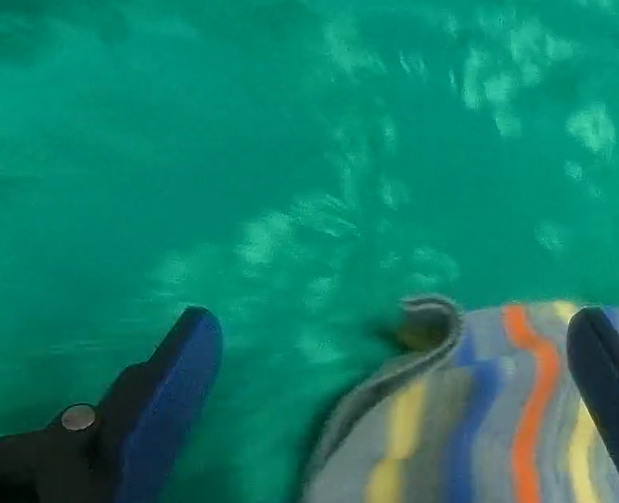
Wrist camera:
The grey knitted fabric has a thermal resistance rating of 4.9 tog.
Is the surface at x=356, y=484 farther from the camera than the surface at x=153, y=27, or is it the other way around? The surface at x=153, y=27
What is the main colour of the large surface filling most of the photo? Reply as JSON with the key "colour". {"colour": "green"}
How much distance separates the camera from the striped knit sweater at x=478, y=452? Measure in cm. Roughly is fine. 15 centimetres
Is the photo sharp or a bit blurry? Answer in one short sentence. The photo is a bit blurry.
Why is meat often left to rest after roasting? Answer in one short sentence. Resting helps the meat keep its juices when it is cut.
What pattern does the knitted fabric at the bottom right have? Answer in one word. Stripes
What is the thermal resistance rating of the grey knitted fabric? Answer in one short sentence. Its thermal resistance rating is 4.9 tog.
